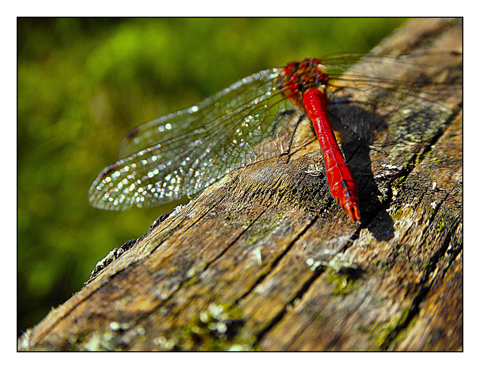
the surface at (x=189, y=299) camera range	29 millimeters
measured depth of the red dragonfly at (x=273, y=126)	47 millimeters
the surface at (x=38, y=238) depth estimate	70 millimeters
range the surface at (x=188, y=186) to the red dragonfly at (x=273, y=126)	13 millimeters
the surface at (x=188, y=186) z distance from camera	45 millimeters
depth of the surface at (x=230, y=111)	48 millimeters
